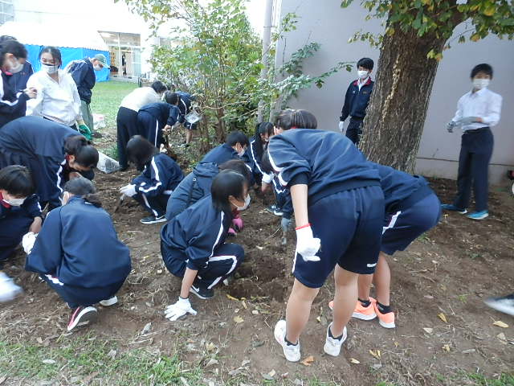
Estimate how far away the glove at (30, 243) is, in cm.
222.5
